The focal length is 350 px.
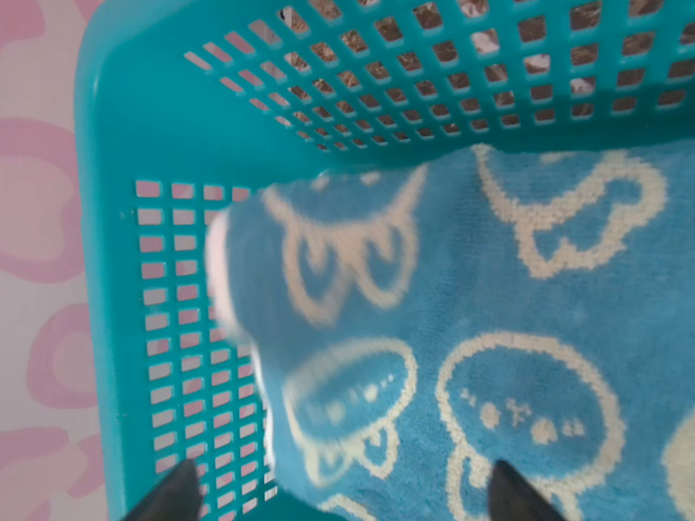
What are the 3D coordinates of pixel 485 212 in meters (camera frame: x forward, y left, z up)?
(0.100, -0.038, 0.012)

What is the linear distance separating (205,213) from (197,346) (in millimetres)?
58

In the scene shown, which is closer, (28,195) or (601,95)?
(601,95)

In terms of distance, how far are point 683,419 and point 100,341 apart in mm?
191

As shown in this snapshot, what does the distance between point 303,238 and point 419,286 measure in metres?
0.04

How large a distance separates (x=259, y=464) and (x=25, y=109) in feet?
0.66

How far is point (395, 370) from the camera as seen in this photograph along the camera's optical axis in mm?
125

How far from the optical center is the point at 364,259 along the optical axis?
11.7cm

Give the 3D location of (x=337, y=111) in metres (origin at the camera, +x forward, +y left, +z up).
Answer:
(0.137, 0.004, 0.053)

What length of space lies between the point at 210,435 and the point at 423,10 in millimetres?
182

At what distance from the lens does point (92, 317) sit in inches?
5.60

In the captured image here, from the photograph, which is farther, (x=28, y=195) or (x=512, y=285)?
(x=28, y=195)

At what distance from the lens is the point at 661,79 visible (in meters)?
0.10

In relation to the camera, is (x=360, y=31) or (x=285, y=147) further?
(x=285, y=147)

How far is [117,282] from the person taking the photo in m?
0.14

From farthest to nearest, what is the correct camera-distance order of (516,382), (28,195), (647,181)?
(28,195), (516,382), (647,181)

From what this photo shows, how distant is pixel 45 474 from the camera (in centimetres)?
18.1

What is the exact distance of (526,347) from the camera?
101 millimetres

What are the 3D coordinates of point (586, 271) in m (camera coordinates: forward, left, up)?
(0.090, -0.061, -0.003)

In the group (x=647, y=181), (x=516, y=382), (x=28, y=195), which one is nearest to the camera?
(x=647, y=181)

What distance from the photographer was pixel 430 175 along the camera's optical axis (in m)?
0.11

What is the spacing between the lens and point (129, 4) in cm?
10.5

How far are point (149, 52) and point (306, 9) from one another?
0.06m
